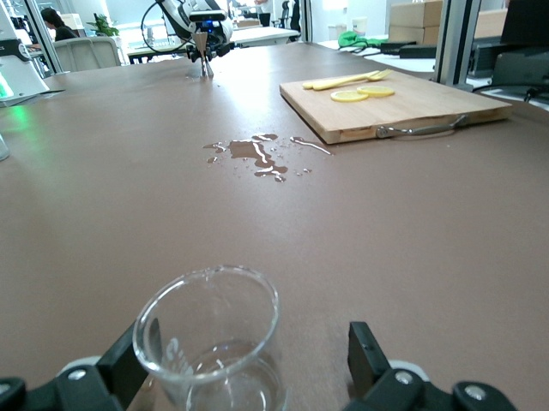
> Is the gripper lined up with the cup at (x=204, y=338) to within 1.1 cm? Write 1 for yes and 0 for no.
0
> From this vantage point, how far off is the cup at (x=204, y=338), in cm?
16.7 cm
